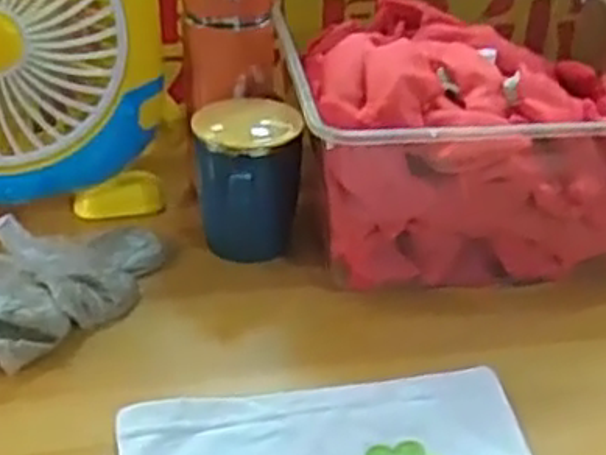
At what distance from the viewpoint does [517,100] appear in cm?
65.7

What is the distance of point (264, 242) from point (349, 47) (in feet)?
0.503

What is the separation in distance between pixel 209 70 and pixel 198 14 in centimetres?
4.1

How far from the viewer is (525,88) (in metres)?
0.663

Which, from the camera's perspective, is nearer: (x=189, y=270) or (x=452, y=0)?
(x=189, y=270)

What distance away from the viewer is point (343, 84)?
2.149 ft

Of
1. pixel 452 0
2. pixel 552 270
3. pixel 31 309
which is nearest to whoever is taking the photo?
pixel 31 309

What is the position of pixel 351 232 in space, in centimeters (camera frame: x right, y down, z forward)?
(3.2, 0.4, 63.6)

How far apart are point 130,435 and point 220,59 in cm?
30.3

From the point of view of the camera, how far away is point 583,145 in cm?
65.7

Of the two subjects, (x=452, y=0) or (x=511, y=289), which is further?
(x=452, y=0)

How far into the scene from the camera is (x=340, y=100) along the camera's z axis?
2.095 feet

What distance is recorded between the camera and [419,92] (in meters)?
0.626

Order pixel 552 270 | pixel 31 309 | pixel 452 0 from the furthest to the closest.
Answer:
1. pixel 452 0
2. pixel 552 270
3. pixel 31 309

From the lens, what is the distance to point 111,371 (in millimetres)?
618

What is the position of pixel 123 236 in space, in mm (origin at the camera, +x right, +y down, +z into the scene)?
(-133, 7, 716)

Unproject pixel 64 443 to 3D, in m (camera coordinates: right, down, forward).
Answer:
(-0.141, 0.128, 0.568)

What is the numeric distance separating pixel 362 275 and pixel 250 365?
0.100 m

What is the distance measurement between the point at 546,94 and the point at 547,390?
20.4 cm

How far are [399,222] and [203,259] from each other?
6.40 inches

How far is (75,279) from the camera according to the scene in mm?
643

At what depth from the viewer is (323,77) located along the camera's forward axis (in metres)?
0.677

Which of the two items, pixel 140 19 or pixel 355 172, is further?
pixel 140 19
